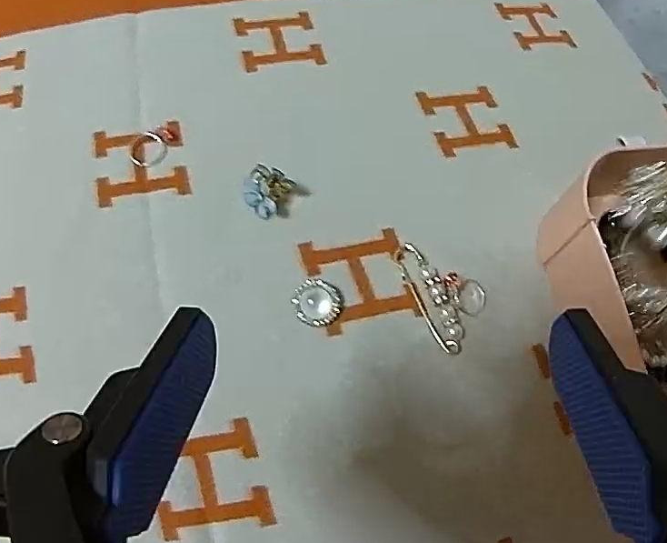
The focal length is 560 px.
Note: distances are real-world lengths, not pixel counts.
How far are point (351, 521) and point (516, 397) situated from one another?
89 mm

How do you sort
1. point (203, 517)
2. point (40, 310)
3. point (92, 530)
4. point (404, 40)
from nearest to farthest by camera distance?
point (92, 530), point (203, 517), point (40, 310), point (404, 40)

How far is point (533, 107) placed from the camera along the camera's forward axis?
300 mm

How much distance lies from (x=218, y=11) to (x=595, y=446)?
304 millimetres

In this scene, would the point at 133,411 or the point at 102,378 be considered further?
the point at 102,378

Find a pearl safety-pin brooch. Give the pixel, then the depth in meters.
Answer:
(441, 296), 0.249 meters

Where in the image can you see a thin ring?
(150, 149)

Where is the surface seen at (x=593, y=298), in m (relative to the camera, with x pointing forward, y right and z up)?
(0.224, 0.112, -0.015)

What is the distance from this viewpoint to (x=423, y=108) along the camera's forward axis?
0.290 metres

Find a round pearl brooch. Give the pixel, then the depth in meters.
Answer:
[318, 304], 0.241 meters

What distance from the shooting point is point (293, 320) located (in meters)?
0.238

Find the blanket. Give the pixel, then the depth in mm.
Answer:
(16, 195), 242 mm

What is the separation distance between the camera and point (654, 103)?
0.317 meters

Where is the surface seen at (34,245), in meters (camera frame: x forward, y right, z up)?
(0.234, -0.139, 0.007)

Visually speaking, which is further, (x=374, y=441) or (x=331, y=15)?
(x=331, y=15)

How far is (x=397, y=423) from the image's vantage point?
0.225 meters

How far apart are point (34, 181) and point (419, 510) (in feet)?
0.753

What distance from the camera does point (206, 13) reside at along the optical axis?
299 mm

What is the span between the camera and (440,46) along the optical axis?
0.310 meters

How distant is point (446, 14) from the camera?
0.323 meters

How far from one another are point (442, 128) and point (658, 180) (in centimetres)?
12.0
